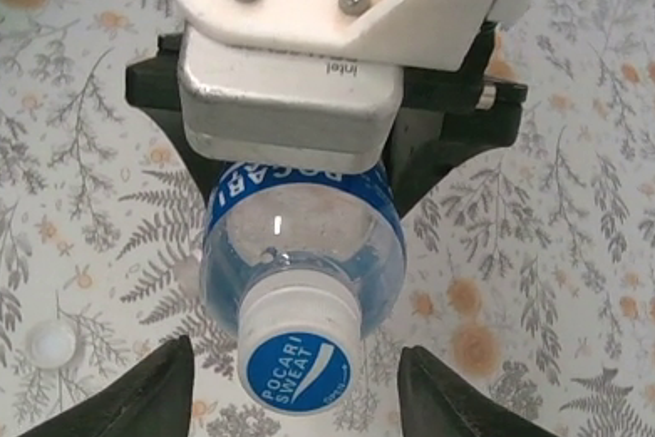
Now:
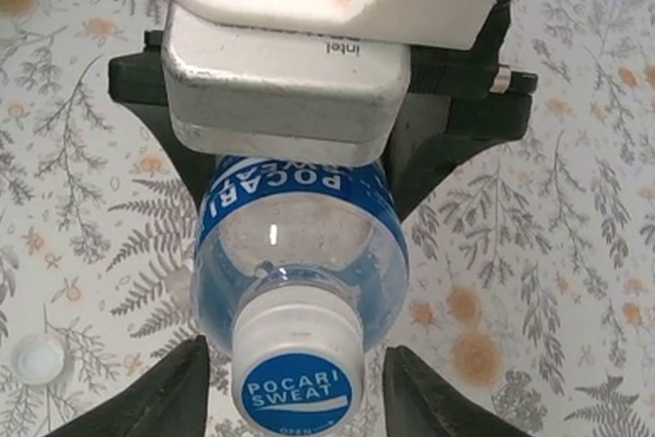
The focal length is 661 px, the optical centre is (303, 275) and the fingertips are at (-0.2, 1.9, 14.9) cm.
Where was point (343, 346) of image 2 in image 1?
[343, 328]
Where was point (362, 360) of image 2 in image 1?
[362, 344]
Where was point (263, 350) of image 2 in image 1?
[267, 330]
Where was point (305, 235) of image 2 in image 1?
[308, 224]
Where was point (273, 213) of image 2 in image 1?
[278, 204]
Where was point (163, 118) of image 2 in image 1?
[175, 121]
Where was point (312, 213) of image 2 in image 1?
[315, 204]
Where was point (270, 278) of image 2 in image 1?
[274, 263]
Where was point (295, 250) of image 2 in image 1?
[298, 238]
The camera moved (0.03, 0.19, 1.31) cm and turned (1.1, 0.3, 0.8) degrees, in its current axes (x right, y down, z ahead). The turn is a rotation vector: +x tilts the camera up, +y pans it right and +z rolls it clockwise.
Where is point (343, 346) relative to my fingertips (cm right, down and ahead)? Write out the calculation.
In image 1: (343, 328)
Lens distortion: small
Without the rotation = (343, 328) rotated by (-1.1, -0.3, -0.8) degrees = (340, 340)
Shift in y = 340 - 346 = -6 px, too small to triangulate
Depth: about 14.4 cm
Right of the camera = (x - centre x) * depth / focal length = (343 - 303) * 14.4 / 661 = 0.9 cm
Down from the camera = (y - centre y) * depth / focal length = (346 - 275) * 14.4 / 661 = 1.5 cm
From the fingertips = (right, down, depth) - fingertips = (0.9, 1.5, 14.4) - (-0.2, 1.9, 14.9) = (1.1, -0.4, -0.5) cm
Is that point where the fingertips would close? yes
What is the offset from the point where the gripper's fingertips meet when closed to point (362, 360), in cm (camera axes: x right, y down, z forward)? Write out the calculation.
In image 1: (362, 344)
Lens distortion: small
Without the rotation = (362, 344) rotated by (-1.1, -0.3, -0.8) degrees = (360, 356)
Shift in y = 356 - 360 = -4 px, too small to triangulate
Depth: about 15.1 cm
Right of the camera = (x - centre x) * depth / focal length = (362 - 303) * 15.1 / 661 = 1.3 cm
Down from the camera = (y - centre y) * depth / focal length = (360 - 275) * 15.1 / 661 = 1.9 cm
From the fingertips = (right, down, depth) - fingertips = (1.3, 1.9, 15.1) - (-0.2, 1.9, 14.9) = (1.5, 0.0, 0.2) cm
Is that point where the fingertips would close? yes
